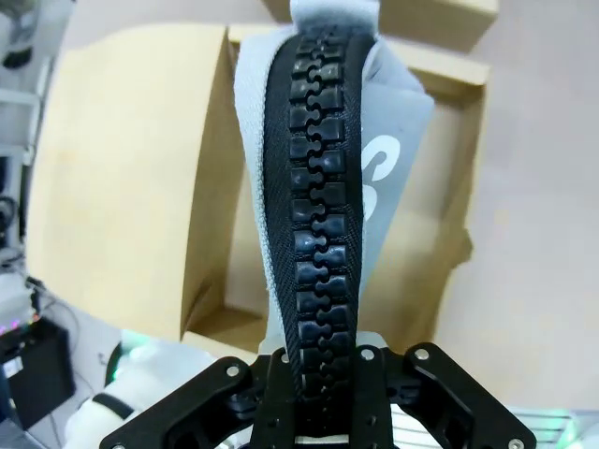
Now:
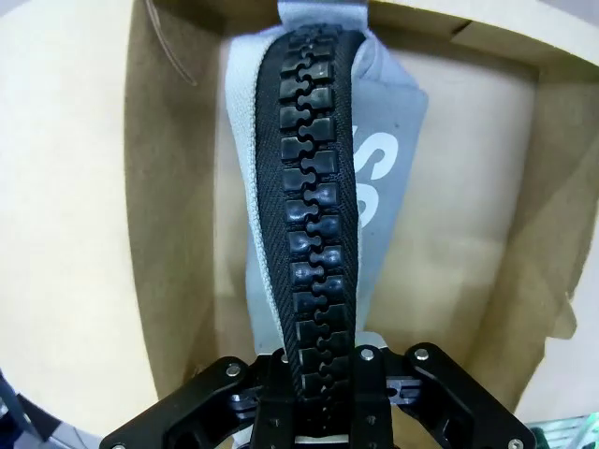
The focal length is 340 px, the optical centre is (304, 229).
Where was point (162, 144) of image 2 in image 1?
[222, 122]
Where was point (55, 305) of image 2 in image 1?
[128, 210]
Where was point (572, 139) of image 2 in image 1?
[470, 137]
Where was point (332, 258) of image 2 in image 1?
moved
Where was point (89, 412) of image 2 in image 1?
[121, 304]
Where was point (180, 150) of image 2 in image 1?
[230, 131]
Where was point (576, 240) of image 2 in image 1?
[467, 194]
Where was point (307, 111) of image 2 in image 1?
moved
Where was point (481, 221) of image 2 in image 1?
[421, 203]
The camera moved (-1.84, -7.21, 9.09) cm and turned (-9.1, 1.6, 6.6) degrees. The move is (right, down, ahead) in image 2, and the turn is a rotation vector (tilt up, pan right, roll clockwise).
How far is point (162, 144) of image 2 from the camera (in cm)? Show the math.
Same point in image 1: (222, 122)
Lens distortion: too large to triangulate
Depth ~ 13.1 cm
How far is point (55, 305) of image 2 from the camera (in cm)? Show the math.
Same point in image 1: (128, 210)
Lens distortion: too large to triangulate
Depth ~ 13.4 cm
